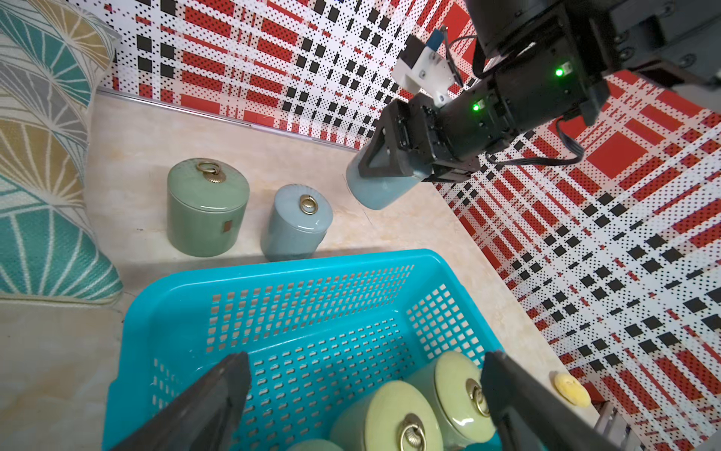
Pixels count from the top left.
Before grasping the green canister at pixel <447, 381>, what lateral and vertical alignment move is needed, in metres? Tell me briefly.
Roughly 0.088 metres to the right and 0.172 metres down.

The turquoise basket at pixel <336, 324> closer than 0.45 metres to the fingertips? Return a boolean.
true

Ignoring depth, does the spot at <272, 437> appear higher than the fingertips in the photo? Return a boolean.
False.

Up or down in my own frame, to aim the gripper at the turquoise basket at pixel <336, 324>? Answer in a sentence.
In gripper coordinates, pointing straight at the turquoise basket at pixel <336, 324> requires the gripper to move down.

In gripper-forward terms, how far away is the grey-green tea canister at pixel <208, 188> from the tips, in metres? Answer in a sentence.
That'd be 0.199 metres.

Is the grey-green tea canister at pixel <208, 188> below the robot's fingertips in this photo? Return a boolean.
False.

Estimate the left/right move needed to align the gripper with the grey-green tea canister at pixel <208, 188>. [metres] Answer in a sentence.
I'd say 0.169 metres to the left.

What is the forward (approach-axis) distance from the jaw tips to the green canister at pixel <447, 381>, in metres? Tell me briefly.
Still 0.105 metres.

